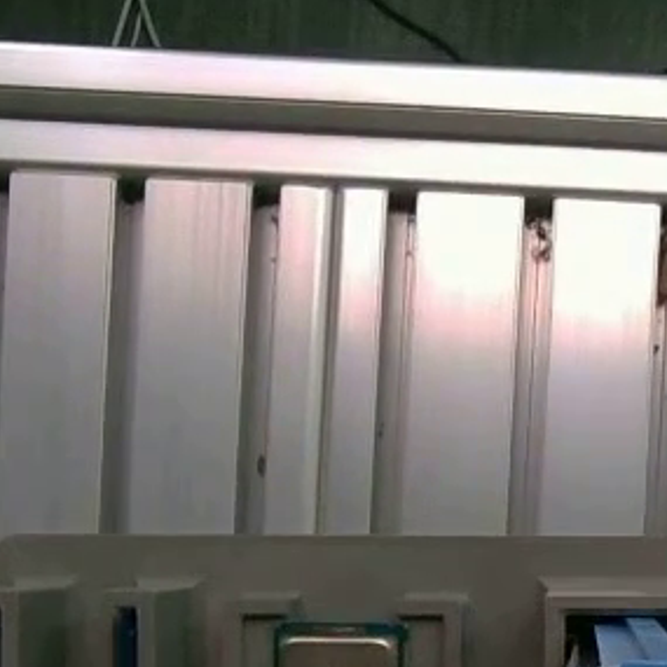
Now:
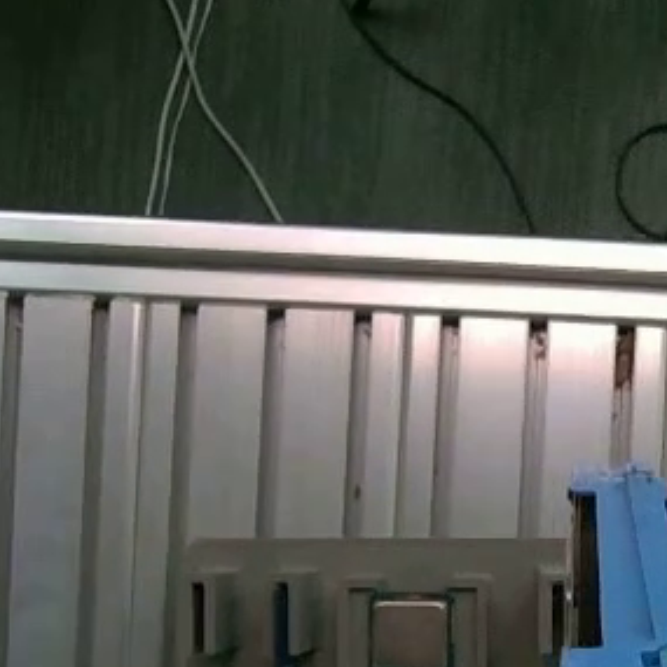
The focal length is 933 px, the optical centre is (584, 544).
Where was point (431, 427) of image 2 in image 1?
[373, 363]
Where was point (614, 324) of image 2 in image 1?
[656, 203]
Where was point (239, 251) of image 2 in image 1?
[74, 91]
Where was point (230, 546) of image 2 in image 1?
[56, 547]
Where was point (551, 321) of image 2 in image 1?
[558, 200]
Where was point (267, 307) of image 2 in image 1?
[117, 177]
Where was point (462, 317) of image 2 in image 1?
[420, 192]
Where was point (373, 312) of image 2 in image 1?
[282, 185]
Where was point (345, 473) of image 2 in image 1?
[238, 436]
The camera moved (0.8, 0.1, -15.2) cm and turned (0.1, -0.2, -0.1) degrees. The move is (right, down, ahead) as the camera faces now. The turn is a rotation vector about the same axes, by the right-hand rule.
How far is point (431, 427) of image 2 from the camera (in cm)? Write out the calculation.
In image 1: (373, 363)
Lens distortion: small
Without the rotation = (373, 363) rotated by (-0.1, 0.2, 0.1) degrees = (377, 364)
Shift in y = 364 - 427 = -63 px
Pixels from centre = 364 - 544 = -180 px
Depth = (focal length × move down - pixels from centre × move ahead) / shift = (933 × 0.1 - (-180) × (-15.2)) / (-63) = (93.3 - 2736) / (-63) = -2642.7 / (-63) = 41.9 cm
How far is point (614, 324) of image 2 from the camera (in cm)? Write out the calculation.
In image 1: (656, 203)
Lens distortion: small
Without the rotation = (656, 203) rotated by (-0.1, 0.2, 0.1) degrees = (660, 205)
Shift in y = 205 - 324 = -119 px
Pixels from centre = 205 - 544 = -339 px
Depth = (focal length × move down - pixels from centre × move ahead) / shift = (933 × 0.1 - (-339) × (-15.2)) / (-119) = (93.3 - 5152.8) / (-119) = -5059.5 / (-119) = 42.5 cm
